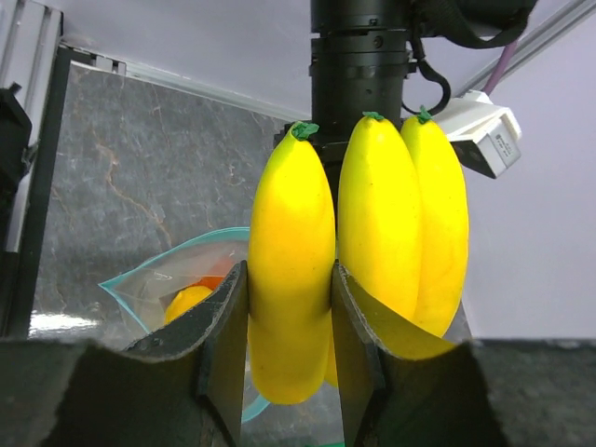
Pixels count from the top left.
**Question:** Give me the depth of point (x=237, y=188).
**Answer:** Close to 551mm.

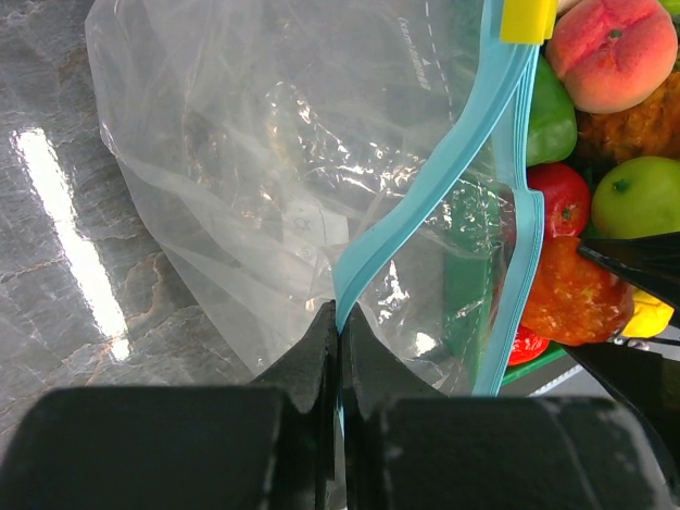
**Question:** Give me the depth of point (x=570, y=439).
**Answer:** Close to 31mm.

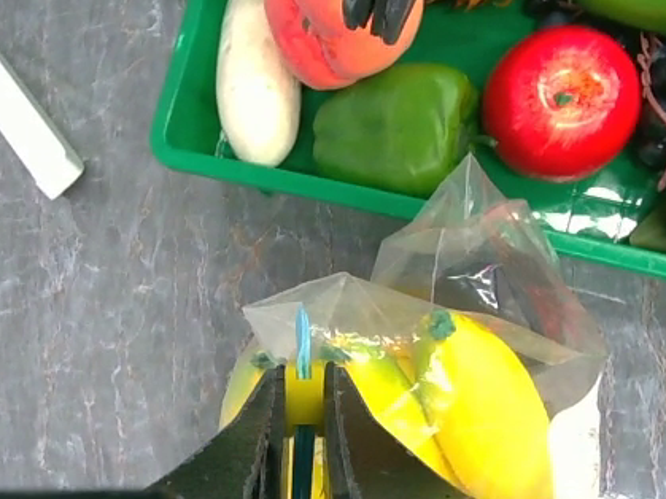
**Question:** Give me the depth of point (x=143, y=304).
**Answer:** Close to 416mm.

